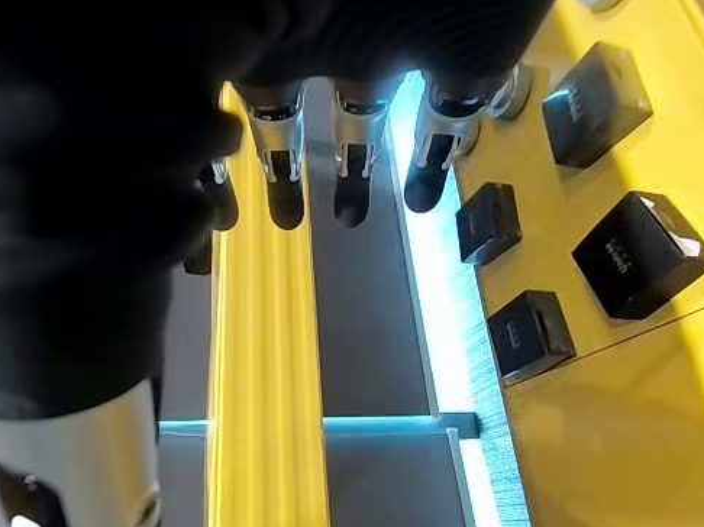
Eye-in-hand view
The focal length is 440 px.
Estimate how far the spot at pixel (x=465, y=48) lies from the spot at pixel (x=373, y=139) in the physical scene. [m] Approximately 0.074 m.
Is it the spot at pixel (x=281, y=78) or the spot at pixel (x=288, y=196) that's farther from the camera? The spot at pixel (x=288, y=196).
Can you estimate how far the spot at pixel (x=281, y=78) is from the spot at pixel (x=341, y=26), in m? Approximately 0.015 m.
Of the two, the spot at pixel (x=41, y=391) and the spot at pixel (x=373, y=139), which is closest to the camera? The spot at pixel (x=41, y=391).
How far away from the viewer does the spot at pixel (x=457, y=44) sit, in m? Approximately 0.076 m.
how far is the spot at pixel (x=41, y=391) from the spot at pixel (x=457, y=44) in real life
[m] Approximately 0.088 m.
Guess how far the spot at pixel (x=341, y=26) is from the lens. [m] Approximately 0.069 m.
